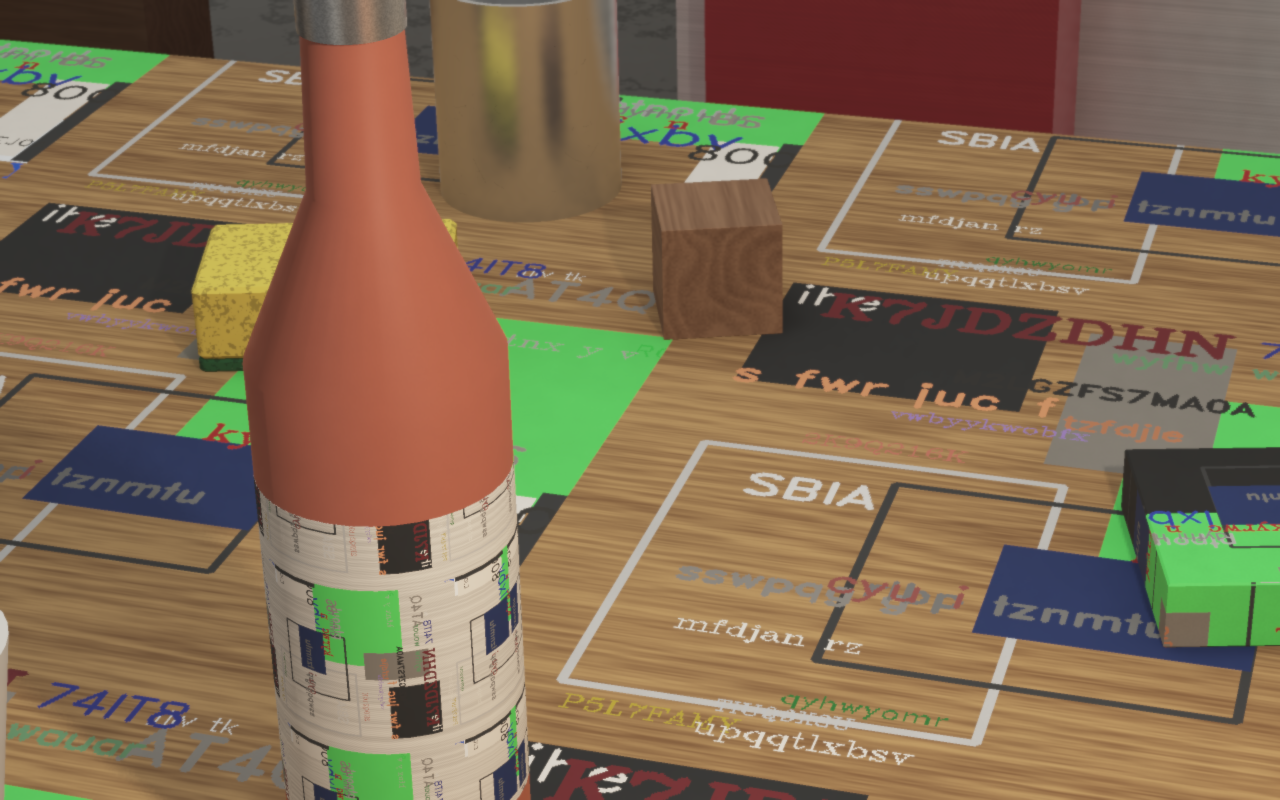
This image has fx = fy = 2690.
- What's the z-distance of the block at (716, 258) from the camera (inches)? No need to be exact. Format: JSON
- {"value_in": 47}
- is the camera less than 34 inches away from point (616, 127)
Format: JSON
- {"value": false}
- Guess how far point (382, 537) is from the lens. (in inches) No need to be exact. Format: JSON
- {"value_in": 30}
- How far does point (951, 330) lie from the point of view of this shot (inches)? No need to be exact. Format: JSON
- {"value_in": 47}
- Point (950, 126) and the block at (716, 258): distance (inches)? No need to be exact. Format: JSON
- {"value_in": 11}
